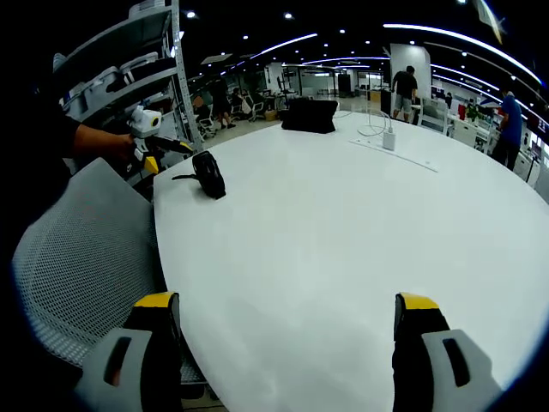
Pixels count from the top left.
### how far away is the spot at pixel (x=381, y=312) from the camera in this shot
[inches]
5.9 in, roughly.

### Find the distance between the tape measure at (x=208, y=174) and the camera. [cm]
Maybe 33.8 cm.

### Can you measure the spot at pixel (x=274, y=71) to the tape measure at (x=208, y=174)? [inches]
I get 261.2 in.

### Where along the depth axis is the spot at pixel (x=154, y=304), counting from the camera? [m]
0.078 m or so.

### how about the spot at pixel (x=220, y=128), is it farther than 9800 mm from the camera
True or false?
False.

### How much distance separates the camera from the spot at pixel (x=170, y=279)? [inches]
Close to 8.4 in.

